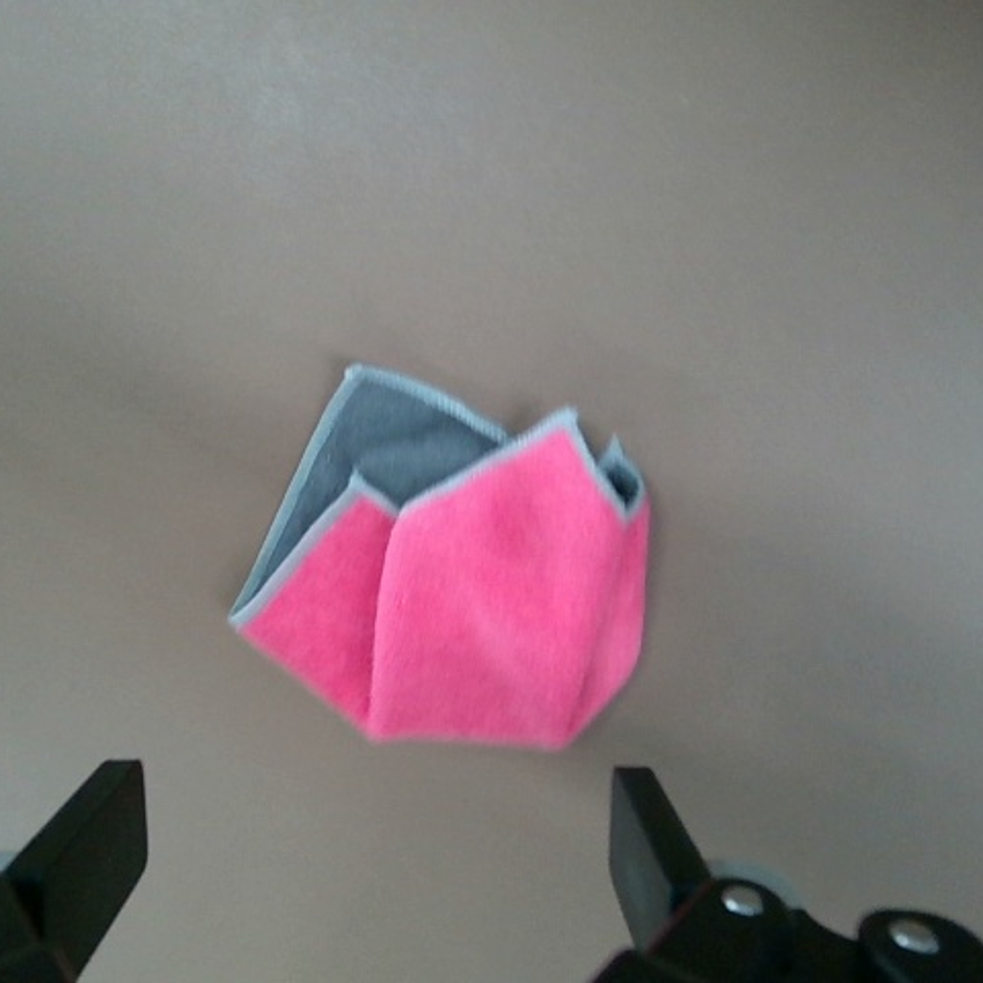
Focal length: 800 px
Would the pink towel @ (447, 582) remain out ahead of the end effector after it moves 20 centimetres forward? Answer in JSON.
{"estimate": false}
Gripper-to-pink towel alignment offset, please. [cm] Answer in JSON. Use signs: + is right and down.
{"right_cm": 1.6, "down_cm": -0.5}
